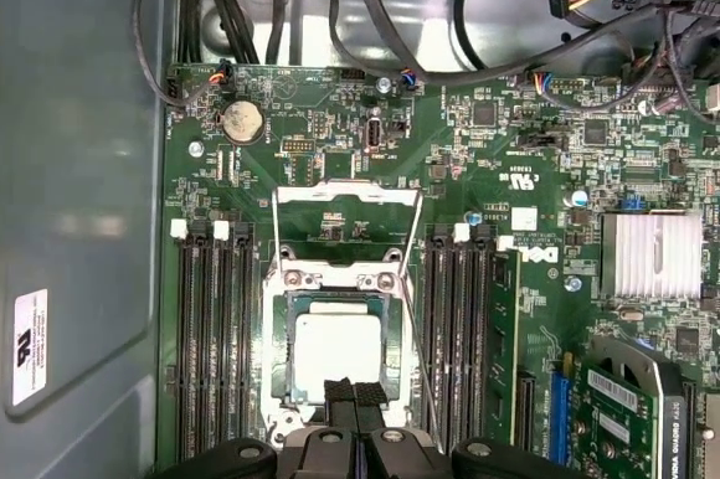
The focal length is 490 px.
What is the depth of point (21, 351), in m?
0.137
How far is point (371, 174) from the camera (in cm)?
25.1
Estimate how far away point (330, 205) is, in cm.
25.0
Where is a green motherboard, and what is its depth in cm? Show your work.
Pixel: (512, 217)
Opposite edges: (434, 428), (450, 88)
Apparent size = √((450 − 434)² + (428 − 88)²) = 340 px
Actual size ≈ 17.4 cm
Distance from the camera = focal length × actual size ÷ apparent size = 490 × 17.4 ÷ 340 = 25.1 cm
